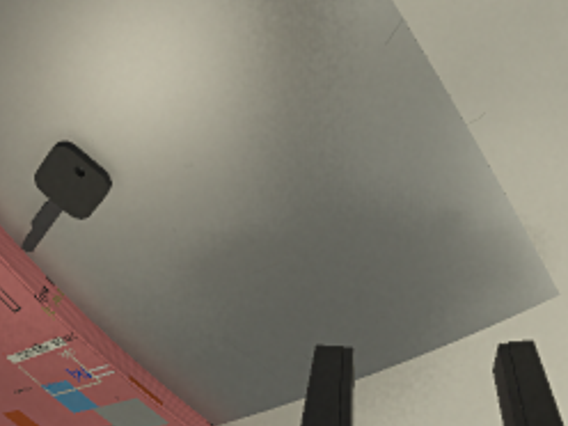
Query: Looking at this photo, is the key near (67, 188) farther from the camera than the book near (19, 351)? (yes/no)
Result: no
Query: Looking at this photo, is point (509, 14) farther from the camera than point (170, 351)? (yes/no)
Result: no
Query: Looking at this photo, is point (202, 3) farther from the camera than point (1, 365)? (yes/no)
Result: no
Query: Looking at this photo, is point (381, 108) farther from the camera than point (241, 413)? (yes/no)
Result: no
Query: What's the as-the-crow-flies distance from the key near (67, 188) to the book near (19, 351)? Reply in plain English.
Result: I get 9.7cm.
Query: Measure the straight-line distance from point (170, 351) to point (241, 413). Reply in plain English.
Result: Somewhere around 5.1cm.
